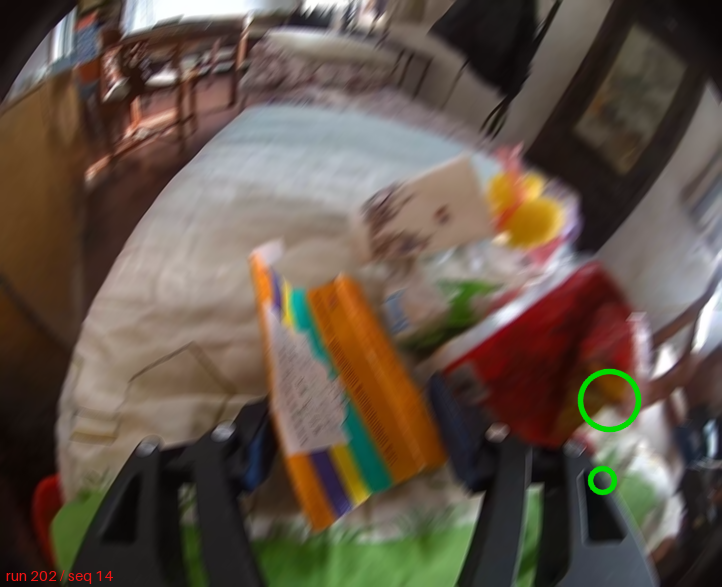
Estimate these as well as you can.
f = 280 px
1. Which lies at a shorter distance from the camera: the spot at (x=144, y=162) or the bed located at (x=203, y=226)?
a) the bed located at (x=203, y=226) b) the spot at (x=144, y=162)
a
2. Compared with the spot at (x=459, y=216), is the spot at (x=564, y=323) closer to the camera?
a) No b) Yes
b
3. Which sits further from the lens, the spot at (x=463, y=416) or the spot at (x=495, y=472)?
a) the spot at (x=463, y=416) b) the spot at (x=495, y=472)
a
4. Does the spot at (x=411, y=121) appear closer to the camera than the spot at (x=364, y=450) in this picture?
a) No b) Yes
a
